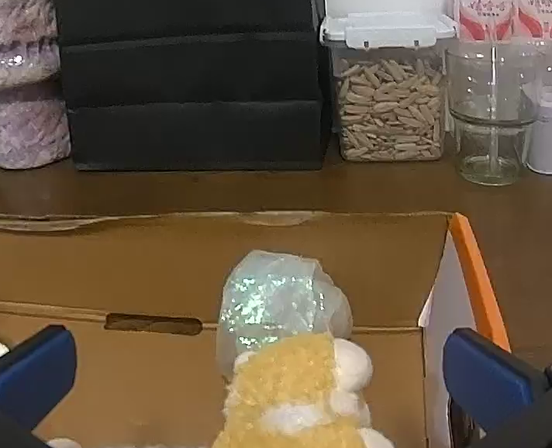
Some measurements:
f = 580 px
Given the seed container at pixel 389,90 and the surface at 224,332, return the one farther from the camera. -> seed container at pixel 389,90
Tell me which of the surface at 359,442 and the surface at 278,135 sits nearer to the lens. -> surface at 359,442
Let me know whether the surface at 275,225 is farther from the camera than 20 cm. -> yes
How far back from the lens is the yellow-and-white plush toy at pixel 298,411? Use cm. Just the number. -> 17.8
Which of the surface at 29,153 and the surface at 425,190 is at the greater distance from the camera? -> surface at 29,153
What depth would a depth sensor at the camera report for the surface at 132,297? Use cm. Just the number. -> 31.3
